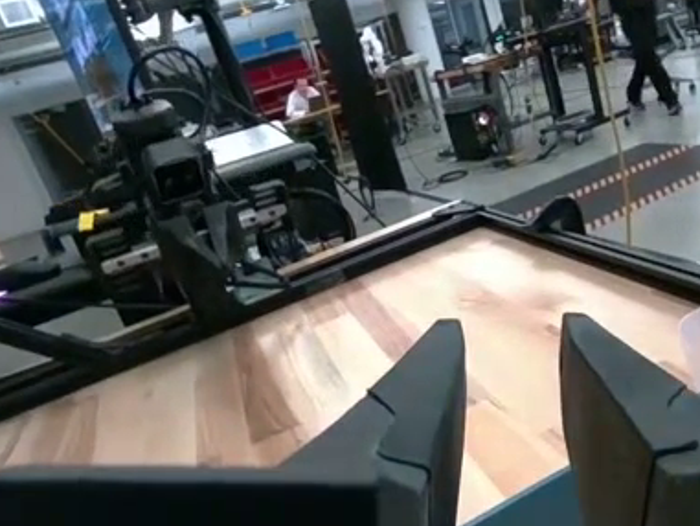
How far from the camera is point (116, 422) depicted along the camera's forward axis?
0.62m

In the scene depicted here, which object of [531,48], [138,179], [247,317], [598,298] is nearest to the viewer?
[598,298]

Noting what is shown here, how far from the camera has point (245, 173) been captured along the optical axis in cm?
112.4

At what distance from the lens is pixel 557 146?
16.377 feet

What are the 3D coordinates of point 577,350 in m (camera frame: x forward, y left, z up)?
(0.085, -0.034, -0.013)

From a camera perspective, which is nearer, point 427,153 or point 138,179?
point 138,179

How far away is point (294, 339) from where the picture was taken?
26.27 inches

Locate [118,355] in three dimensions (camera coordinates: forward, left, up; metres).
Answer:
(0.753, 0.269, -0.109)

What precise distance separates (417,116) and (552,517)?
5433mm

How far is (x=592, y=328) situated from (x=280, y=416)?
0.45 meters

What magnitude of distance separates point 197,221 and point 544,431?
1.202 ft

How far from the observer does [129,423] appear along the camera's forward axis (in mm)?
605

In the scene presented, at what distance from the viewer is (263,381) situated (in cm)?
59.5

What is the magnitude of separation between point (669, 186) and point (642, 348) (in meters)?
3.32

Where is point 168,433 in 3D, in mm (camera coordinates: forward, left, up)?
(560, 158, -150)

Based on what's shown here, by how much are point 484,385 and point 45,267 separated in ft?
3.12

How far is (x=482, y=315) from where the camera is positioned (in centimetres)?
56.3

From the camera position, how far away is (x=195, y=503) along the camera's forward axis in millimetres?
39

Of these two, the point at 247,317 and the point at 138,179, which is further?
the point at 247,317

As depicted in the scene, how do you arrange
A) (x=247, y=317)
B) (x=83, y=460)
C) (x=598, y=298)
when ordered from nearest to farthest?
(x=598, y=298)
(x=83, y=460)
(x=247, y=317)

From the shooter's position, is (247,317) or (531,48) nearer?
(247,317)

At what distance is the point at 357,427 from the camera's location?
69mm

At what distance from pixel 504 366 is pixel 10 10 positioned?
5323mm
